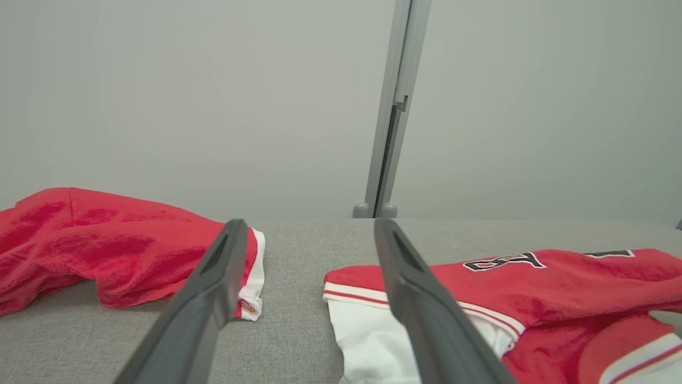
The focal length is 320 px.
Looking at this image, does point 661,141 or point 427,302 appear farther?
point 661,141

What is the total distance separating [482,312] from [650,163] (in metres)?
0.987

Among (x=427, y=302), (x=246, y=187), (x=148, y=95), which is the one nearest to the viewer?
(x=427, y=302)

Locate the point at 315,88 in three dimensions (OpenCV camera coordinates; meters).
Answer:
(-0.053, -0.216, 0.676)

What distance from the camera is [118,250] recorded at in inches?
9.87

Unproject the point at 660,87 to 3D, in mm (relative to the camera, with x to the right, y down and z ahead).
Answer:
(785, -256, 812)

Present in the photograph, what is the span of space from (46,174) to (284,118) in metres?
0.523

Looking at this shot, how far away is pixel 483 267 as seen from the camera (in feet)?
1.050

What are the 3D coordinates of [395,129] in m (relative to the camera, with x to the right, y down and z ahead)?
(0.125, -0.145, 0.753)

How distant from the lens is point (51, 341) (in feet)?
0.735

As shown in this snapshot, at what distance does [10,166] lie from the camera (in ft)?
1.982

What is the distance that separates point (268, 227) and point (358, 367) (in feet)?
0.804

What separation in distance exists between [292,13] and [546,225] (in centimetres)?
58.7

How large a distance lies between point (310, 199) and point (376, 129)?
225 mm

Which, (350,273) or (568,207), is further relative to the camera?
(568,207)

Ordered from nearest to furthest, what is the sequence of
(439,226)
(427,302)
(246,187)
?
(427,302)
(439,226)
(246,187)

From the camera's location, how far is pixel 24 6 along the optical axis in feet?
1.677

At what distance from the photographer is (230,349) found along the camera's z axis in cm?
23.4

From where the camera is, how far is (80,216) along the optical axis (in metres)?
0.274

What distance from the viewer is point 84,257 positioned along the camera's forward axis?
0.242m

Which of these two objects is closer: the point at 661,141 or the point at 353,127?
the point at 353,127

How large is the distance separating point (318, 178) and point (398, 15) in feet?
1.227

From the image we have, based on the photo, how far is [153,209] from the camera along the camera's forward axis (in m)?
0.315
